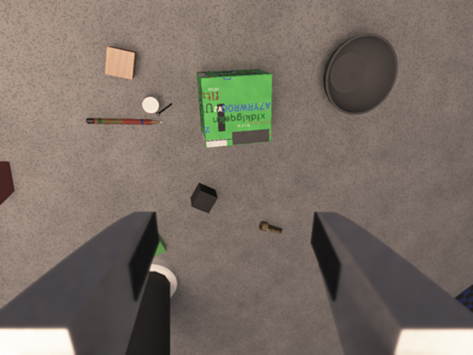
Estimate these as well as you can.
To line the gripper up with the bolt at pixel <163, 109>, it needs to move 9.6 centimeters left.
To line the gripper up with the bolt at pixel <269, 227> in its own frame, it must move 21.4 centimeters down.
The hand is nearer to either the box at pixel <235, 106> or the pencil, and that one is the box.
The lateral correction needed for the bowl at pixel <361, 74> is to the right.
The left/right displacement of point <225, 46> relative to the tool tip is 1.3 centimeters left.
